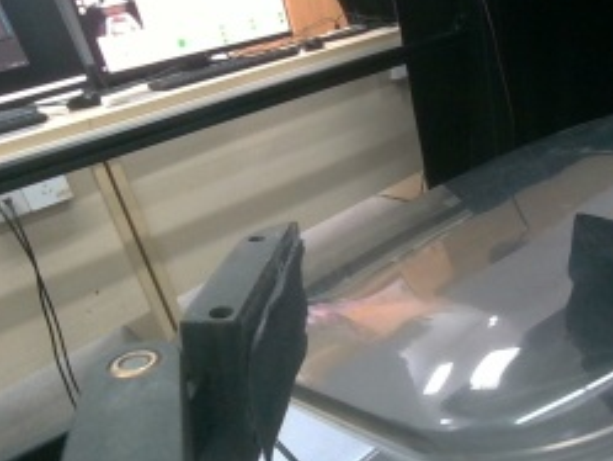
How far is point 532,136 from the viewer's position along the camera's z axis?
4.615 feet

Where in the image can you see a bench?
(109, 119)

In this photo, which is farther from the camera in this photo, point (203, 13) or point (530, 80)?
point (203, 13)

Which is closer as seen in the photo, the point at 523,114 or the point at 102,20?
the point at 523,114

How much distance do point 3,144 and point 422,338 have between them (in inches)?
47.14

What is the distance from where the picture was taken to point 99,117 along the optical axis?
1264 millimetres

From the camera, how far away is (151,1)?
1.57 metres

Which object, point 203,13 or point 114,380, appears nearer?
point 114,380

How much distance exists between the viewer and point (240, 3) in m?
1.68

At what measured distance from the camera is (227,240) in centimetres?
152.0

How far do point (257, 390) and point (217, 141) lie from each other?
55.07 inches

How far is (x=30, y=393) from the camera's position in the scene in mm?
1592

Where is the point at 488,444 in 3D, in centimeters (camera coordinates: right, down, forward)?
(2.7, 3.1, 7.5)

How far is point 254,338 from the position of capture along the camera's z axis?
0.08 meters

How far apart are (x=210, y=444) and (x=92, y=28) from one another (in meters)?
1.65

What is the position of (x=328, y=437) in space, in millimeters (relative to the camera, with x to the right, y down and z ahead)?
(12, 105, 271)

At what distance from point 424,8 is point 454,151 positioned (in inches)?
14.99

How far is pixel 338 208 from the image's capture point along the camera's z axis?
169.0 cm
